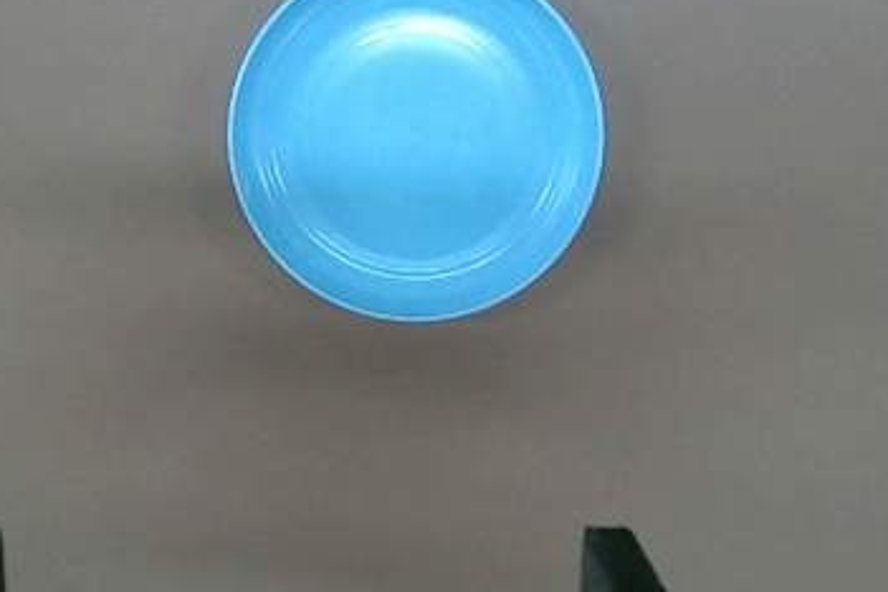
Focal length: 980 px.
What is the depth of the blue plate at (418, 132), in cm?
51.2
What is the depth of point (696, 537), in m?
0.573
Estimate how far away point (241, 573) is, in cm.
59.0
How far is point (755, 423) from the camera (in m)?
0.559
